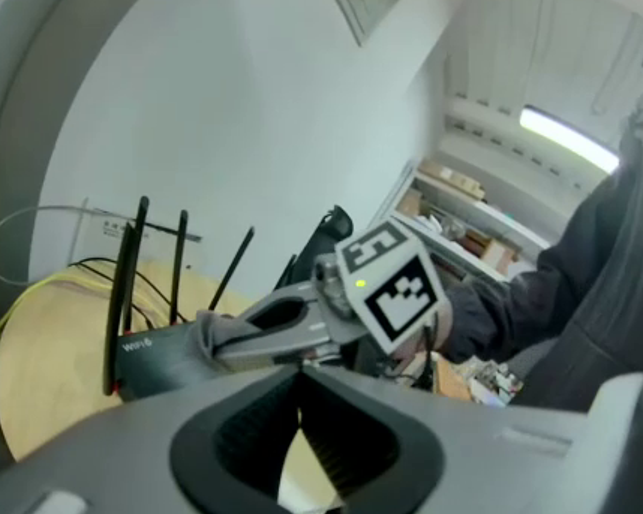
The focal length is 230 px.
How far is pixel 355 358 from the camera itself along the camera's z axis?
0.178m

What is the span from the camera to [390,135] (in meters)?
1.273

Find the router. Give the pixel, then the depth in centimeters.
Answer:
[165, 361], 23.1 centimeters

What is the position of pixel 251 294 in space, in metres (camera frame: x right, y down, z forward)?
(-0.268, 0.144, 0.829)

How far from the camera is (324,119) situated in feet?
2.074

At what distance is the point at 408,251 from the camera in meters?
0.152

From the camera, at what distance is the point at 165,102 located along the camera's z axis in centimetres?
33.1

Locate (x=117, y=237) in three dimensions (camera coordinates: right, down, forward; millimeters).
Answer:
(-454, -48, 390)

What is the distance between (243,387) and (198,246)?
0.573 metres

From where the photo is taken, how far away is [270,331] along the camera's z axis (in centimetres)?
18.2

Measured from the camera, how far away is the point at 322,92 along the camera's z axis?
57.1cm

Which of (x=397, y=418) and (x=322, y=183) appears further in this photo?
(x=322, y=183)

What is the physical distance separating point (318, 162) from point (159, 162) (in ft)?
1.573

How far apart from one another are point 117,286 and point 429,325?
0.276 m

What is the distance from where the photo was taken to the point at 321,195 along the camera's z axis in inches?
32.33

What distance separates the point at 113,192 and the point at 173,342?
1.132 feet

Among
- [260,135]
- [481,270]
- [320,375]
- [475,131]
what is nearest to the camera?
[320,375]

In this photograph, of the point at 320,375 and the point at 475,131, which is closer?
the point at 320,375
